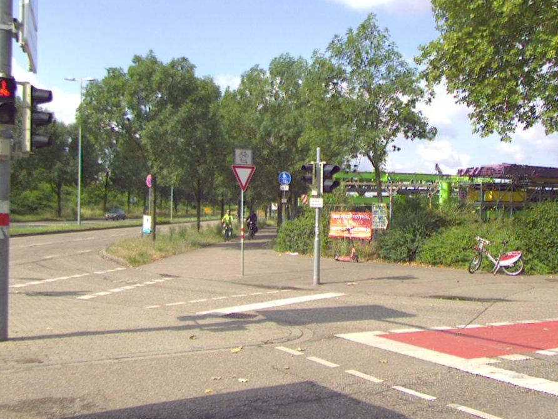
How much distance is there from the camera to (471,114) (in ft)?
73.1

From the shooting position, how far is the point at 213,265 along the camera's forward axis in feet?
70.2

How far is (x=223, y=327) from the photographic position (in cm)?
913

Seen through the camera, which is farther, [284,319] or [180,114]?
[180,114]

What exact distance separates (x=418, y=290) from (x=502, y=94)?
8.77 m

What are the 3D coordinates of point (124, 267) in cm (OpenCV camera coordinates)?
(-514, 184, 2039)

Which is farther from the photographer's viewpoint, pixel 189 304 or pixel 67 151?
pixel 67 151

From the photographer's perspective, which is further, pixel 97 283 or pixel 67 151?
pixel 67 151

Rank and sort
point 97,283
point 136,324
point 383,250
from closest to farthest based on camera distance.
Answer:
point 136,324, point 97,283, point 383,250

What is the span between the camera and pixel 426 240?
21143 mm

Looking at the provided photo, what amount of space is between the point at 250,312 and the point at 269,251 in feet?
52.5

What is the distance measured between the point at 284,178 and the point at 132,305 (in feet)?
60.2

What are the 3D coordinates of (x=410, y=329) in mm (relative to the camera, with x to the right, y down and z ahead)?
(1961, 1742, 9344)

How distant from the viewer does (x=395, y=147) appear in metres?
22.4

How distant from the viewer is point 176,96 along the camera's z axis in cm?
2690

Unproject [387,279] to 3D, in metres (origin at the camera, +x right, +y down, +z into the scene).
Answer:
(3.03, 1.89, 17.48)

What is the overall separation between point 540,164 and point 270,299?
1802 cm

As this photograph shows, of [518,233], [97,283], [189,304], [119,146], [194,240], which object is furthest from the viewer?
[194,240]

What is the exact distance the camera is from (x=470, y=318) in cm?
1084

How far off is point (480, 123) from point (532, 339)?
14808mm

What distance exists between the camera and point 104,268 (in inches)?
779

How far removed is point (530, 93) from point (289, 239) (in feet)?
34.5

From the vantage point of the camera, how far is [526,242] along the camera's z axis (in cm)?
1899
